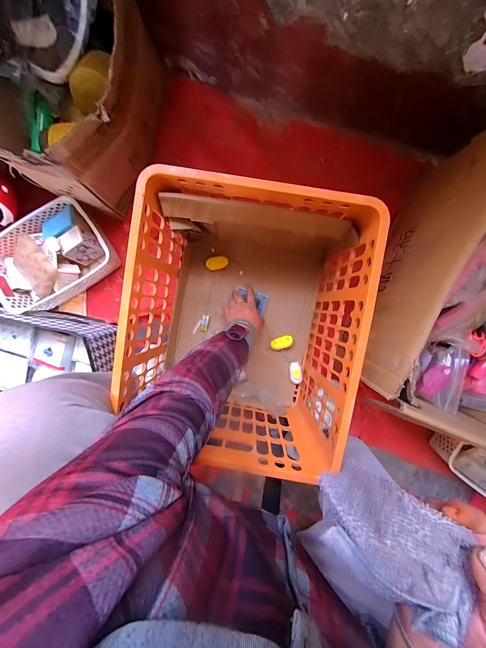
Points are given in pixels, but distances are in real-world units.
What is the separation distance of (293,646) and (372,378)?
1.206 feet

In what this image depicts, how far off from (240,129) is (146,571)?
79.7 centimetres

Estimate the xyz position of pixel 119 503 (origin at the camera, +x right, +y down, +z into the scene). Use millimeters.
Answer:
(-70, 102, 136)

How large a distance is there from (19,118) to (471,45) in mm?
852

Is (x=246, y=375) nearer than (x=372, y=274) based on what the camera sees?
No

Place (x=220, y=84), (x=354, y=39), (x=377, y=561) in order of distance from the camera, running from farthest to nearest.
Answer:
1. (x=220, y=84)
2. (x=354, y=39)
3. (x=377, y=561)

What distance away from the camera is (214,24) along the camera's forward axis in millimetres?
464

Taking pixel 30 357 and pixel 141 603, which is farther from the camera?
pixel 30 357

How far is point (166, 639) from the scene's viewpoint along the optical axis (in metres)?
0.109

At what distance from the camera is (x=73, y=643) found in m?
0.095

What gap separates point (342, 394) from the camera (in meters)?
0.401

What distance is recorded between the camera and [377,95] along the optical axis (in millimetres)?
552

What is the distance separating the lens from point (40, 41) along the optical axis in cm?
42.1

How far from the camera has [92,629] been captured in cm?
10.1

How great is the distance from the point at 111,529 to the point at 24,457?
19.7 centimetres

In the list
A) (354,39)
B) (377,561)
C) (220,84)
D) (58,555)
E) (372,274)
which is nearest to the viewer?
(58,555)

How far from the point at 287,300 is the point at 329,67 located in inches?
19.37

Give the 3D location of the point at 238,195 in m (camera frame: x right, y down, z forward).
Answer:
(-0.007, -0.212, 0.397)

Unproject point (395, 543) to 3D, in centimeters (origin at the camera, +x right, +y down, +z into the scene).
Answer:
(11.5, 16.5, 18.1)

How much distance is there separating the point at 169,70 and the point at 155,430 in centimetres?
82.4

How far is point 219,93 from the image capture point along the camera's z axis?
2.019 ft

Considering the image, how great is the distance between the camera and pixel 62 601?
4.01 inches
